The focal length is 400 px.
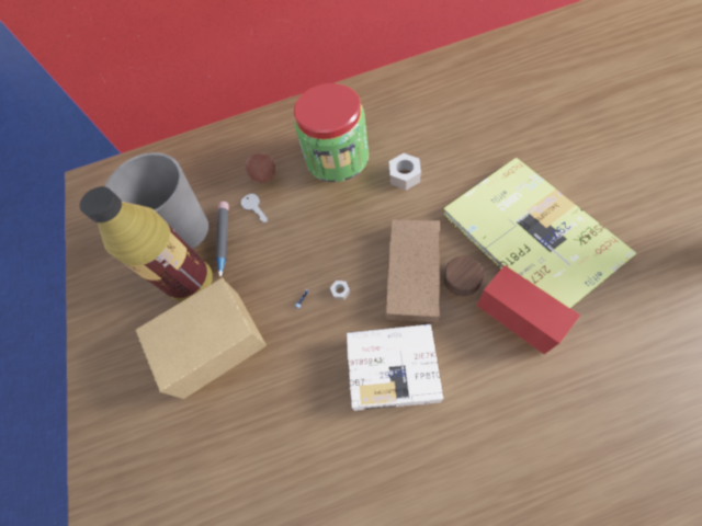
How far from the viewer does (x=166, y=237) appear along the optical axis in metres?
0.406

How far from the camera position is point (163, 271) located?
42.4 centimetres

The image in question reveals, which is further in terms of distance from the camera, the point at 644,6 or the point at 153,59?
the point at 153,59

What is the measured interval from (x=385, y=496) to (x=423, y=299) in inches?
7.74

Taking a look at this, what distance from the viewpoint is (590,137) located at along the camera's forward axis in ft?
1.767

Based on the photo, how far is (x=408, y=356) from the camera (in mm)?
411

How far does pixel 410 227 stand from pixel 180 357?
0.291 meters

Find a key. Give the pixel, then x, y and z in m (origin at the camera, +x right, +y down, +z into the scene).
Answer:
(253,205), at (-0.131, -0.078, 0.545)

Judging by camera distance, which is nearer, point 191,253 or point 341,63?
point 191,253

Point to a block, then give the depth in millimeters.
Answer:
(527, 310), 399 millimeters

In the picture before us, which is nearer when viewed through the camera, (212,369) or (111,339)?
(212,369)

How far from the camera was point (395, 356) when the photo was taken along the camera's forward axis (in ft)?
1.353

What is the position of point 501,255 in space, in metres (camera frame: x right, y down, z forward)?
(0.173, -0.008, 0.464)

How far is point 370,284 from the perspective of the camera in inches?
18.89

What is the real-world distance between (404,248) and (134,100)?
2.121ft

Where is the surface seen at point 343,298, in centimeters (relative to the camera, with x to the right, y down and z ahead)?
(-0.8, 4.1, 47.0)

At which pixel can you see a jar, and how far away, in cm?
(331, 132), 46.7 cm

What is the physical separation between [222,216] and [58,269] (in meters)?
1.214

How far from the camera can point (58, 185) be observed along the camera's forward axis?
5.162ft

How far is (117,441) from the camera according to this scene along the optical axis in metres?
0.432

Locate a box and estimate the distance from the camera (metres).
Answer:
(414, 271), 0.458 metres
